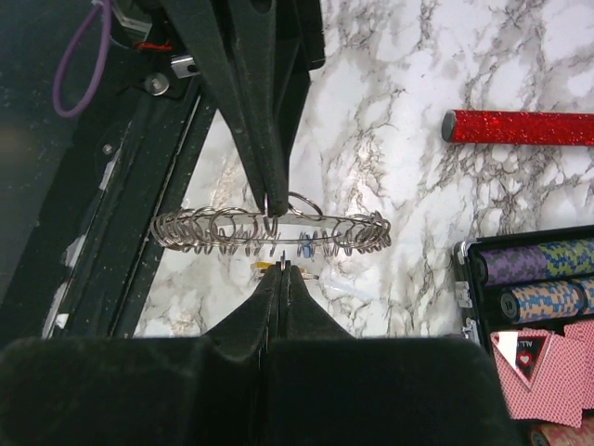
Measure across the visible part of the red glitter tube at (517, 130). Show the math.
Real span ≈ 3.8 cm
Opposite edges: (517, 144), (518, 112)
Apparent span = √((518 − 517)² + (144 − 112)²) = 32 px
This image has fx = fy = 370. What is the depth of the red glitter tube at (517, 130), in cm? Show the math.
Distance = focal length × real span ÷ apparent span = 370 × 3.8 ÷ 32 = 43.9 cm
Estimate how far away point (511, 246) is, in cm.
40.6
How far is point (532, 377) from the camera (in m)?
0.388
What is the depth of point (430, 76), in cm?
47.4
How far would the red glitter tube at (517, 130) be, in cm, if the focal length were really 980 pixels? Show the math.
Distance = focal length × real span ÷ apparent span = 980 × 3.8 ÷ 32 = 116.4 cm
